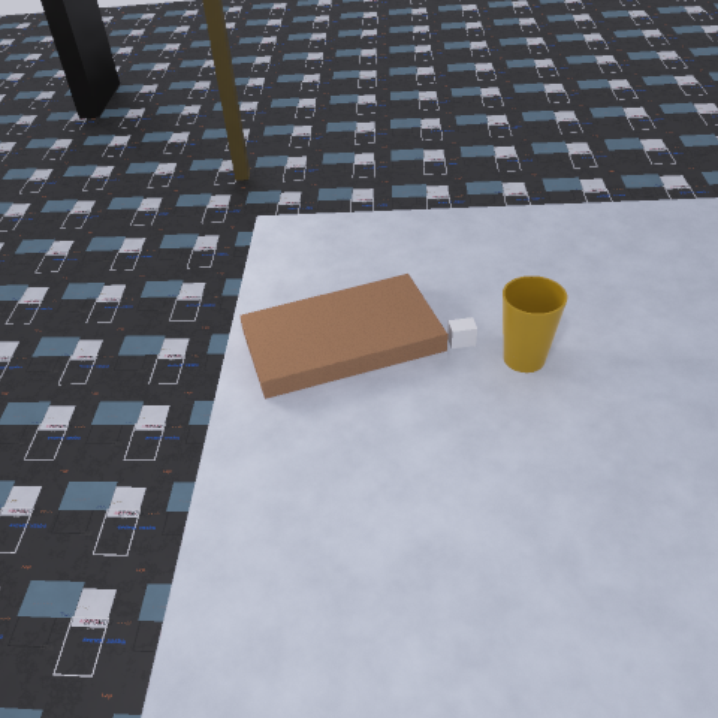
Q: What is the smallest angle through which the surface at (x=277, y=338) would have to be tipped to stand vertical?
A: 90 degrees.
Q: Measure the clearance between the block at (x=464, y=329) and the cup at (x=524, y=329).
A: 4 cm.
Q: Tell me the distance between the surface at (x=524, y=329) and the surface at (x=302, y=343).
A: 29 cm.
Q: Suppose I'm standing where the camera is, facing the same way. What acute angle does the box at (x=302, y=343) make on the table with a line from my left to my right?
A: 18 degrees.
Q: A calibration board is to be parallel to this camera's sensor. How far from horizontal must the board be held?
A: 46 degrees.
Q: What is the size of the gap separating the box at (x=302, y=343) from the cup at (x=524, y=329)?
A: 7 cm.
